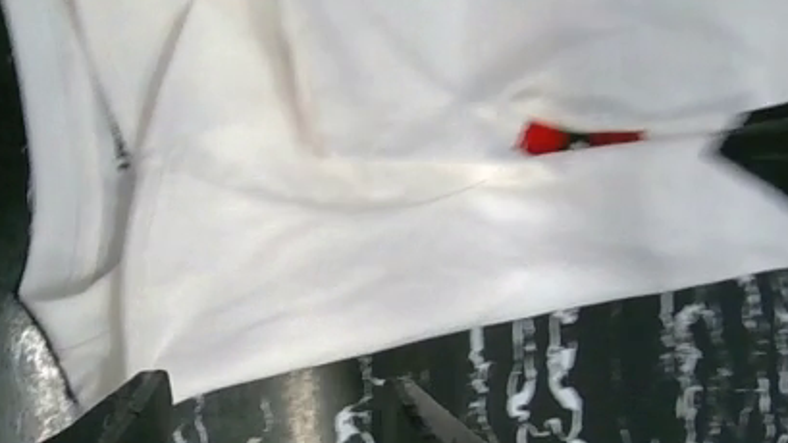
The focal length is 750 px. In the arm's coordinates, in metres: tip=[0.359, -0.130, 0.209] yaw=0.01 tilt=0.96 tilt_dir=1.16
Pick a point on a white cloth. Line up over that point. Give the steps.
White cloth: pixel (316, 76)
Spot straight below the gripper: (45, 328)
Offset right in the picture ≈ 0.131 m
Offset up in the picture ≈ 0.125 m
Picture right, in the arm's axes = (cos(yaw), sin(yaw)) = (cos(0.01), sin(0.01)) = (1.000, 0.010)
Picture up, in the arm's axes = (-sin(yaw), cos(yaw)) = (-0.010, 1.000)
Move = offset right * picture right + offset up * picture up = 0.131 * (1.000, 0.010) + 0.125 * (-0.010, 1.000) = (0.130, 0.126) m
Goal = tip + move = (0.359, -0.130) + (0.130, 0.126) = (0.489, -0.004) m
Distance to move = sqrt(0.130^2 + 0.126^2) = 0.181 m
Already lined up (within 0.02 m)? 0.181 >= 0.02, so no
